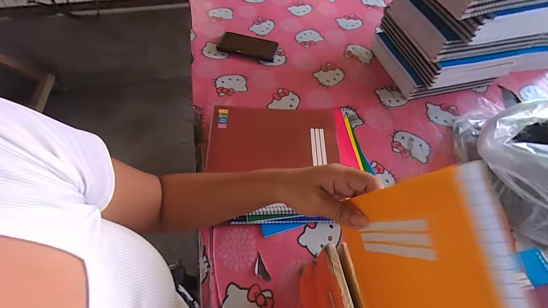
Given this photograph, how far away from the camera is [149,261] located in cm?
23.4

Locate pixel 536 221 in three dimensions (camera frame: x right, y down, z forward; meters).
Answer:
(0.442, 0.114, 0.452)

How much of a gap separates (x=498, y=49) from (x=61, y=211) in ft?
2.522

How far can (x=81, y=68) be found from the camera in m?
1.715

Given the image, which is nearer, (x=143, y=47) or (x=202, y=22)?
(x=202, y=22)

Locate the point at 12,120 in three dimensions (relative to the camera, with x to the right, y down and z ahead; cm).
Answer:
(-16.9, -2.2, 17.4)

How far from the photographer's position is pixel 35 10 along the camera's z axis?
1.458 m

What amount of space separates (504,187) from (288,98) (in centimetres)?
45.8

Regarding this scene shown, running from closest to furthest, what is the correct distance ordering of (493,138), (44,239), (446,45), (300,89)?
(44,239) < (493,138) < (446,45) < (300,89)

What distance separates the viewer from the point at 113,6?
1508 millimetres

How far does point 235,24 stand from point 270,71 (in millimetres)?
227

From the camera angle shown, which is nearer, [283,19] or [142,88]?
[283,19]

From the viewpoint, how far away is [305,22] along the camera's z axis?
847mm

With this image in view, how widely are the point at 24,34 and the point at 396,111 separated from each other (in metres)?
2.028

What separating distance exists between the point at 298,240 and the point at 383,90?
44.7 centimetres

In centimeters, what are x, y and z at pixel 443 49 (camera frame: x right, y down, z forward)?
(33.8, -20.9, 53.5)

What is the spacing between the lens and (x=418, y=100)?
25.53 inches

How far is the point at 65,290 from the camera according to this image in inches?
6.52

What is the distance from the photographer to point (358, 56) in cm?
75.2

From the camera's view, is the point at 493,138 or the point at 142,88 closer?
the point at 493,138

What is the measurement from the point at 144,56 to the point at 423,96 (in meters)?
1.634

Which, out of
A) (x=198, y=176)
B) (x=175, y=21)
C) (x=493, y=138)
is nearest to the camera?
(x=198, y=176)

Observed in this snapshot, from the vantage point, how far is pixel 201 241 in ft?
1.503
